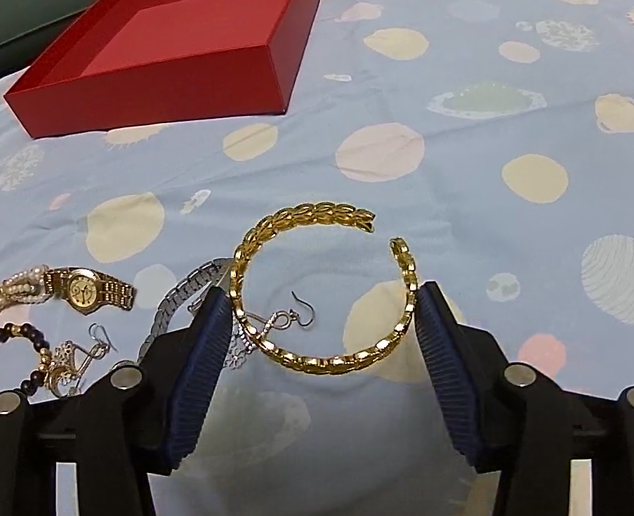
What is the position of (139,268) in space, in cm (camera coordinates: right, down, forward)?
(-9.1, 0.8, 21.1)

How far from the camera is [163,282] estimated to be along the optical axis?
203 millimetres

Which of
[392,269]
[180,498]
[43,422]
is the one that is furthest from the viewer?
[392,269]

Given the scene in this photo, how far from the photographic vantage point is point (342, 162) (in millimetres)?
226

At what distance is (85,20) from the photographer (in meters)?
0.34

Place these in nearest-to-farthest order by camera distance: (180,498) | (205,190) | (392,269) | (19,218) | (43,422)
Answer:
(43,422), (180,498), (392,269), (205,190), (19,218)

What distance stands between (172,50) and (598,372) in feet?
1.28

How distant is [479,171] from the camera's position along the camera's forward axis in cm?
20.6

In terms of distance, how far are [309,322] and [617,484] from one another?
138 millimetres

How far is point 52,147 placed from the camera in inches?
11.57

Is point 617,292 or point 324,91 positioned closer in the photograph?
point 617,292

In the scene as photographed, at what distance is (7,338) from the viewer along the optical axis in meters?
0.20

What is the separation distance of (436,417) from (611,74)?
0.829 feet

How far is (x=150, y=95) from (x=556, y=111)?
0.851 feet

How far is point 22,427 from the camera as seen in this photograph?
6.0 cm

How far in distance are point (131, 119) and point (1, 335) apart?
0.572 feet

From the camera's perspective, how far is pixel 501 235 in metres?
0.18

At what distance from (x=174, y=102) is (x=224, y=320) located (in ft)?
0.66

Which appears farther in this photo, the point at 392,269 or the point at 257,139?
the point at 257,139

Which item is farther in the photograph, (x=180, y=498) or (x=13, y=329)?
(x=13, y=329)

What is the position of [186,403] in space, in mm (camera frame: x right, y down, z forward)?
(-25, 29, 78)

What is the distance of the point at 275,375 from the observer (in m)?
0.17

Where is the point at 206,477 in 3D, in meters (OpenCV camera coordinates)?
(-0.042, 0.087, 0.149)
